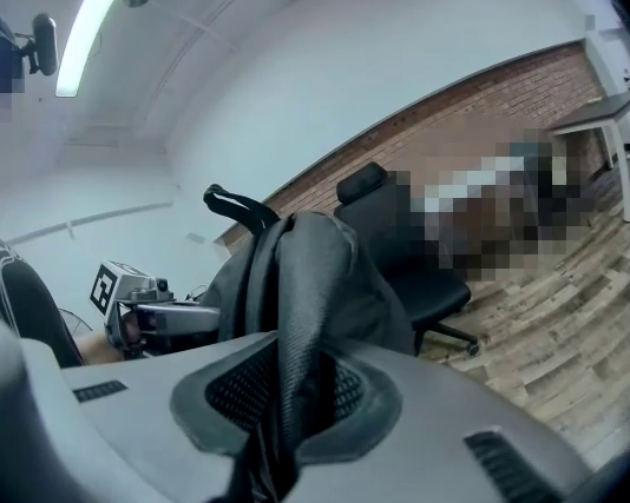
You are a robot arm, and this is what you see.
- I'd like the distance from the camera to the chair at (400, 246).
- 1.073 meters
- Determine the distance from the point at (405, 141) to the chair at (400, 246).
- 0.903 meters
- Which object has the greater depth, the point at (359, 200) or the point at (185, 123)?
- The point at (185, 123)
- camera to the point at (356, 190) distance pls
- 1.125 meters
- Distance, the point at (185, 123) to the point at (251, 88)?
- 1.032 meters
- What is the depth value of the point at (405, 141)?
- 1.248 meters
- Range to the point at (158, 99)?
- 1.113 meters
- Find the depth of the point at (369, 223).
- 1.136 meters
